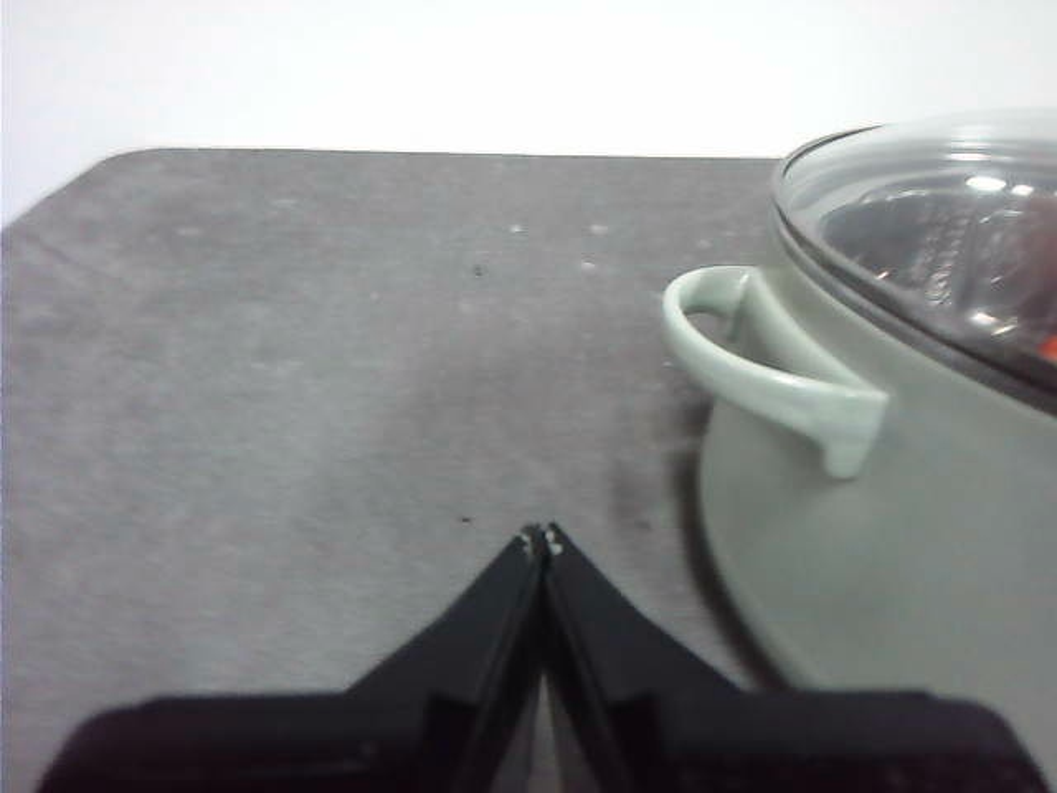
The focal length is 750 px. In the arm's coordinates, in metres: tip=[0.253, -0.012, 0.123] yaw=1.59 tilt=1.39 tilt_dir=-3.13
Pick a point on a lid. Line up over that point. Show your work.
Lid: at (927, 215)
Spot straight below the gripper: below the picture
Offset right in the picture: about 0.148 m
Offset up in the picture: about 0.183 m
Picture right, in the arm's axes = (cos(yaw), sin(yaw)) = (cos(1.59), sin(1.59)) = (-0.019, 1.000)
Picture up, in the arm's axes = (-sin(yaw), cos(yaw)) = (-1.000, -0.019)
Move = offset right * picture right + offset up * picture up = 0.148 * (-0.019, 1.000) + 0.183 * (-1.000, -0.019) = (-0.186, 0.145) m
Goal = tip + move = (0.253, -0.012) + (-0.186, 0.145) = (0.067, 0.133) m
Distance to move = sqrt((-0.186)^2 + 0.145^2) = 0.236 m
Lined up before the move (within 0.02 m)? 0.236 >= 0.02, so no
